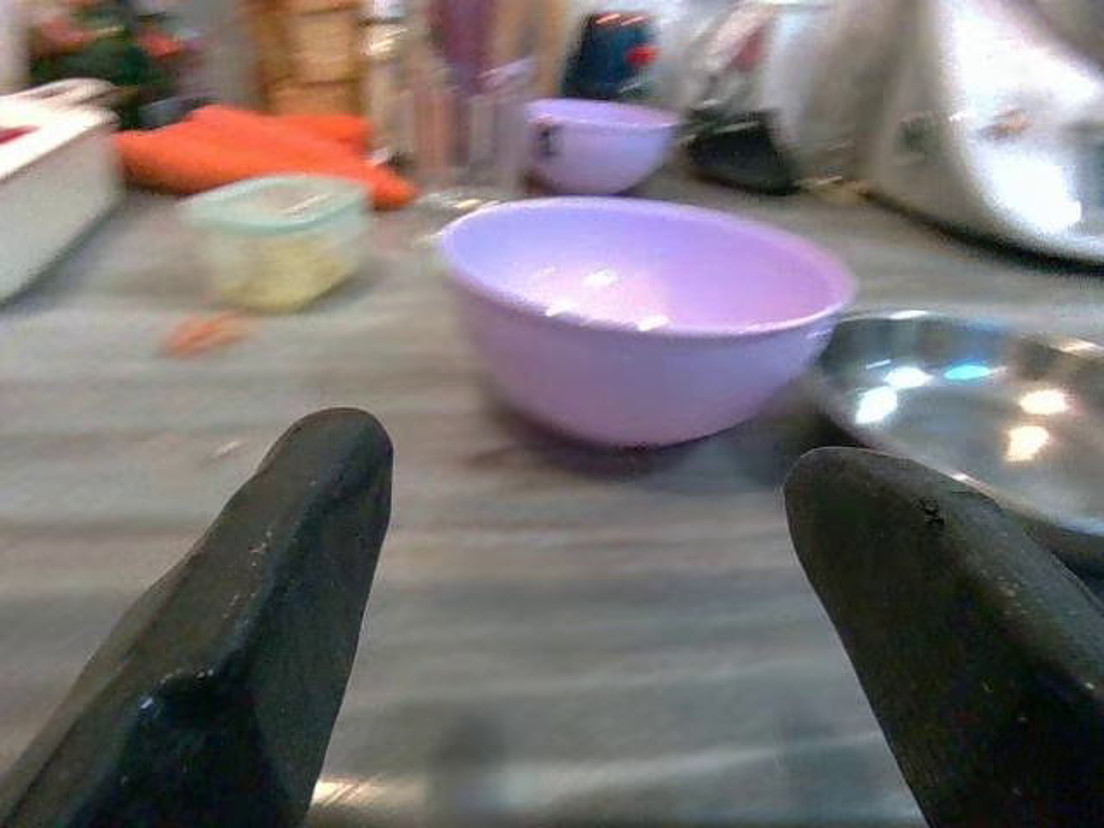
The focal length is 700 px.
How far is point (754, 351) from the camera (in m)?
0.199
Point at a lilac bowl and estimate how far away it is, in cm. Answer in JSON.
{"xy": [664, 349], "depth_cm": 19.4}
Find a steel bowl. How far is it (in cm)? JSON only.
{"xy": [991, 404], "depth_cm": 28.5}
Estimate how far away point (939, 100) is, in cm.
51.4
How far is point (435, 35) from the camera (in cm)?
36.5
